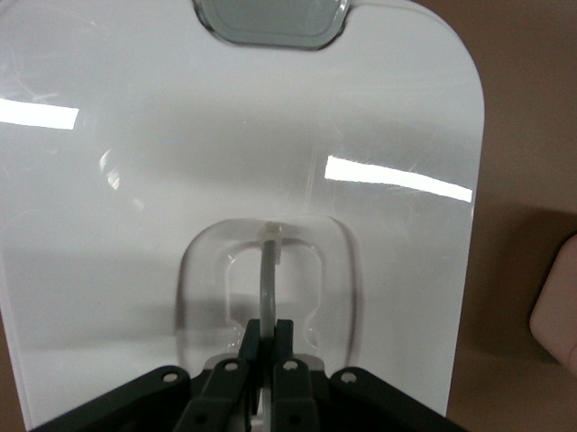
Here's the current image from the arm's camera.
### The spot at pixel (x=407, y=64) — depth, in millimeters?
161

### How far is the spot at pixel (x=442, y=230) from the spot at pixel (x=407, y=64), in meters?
0.086

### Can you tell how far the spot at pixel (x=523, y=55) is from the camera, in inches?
17.0

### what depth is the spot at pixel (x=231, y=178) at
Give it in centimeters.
14.9

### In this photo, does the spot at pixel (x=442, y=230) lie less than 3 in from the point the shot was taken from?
No.

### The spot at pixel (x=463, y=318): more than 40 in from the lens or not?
No.

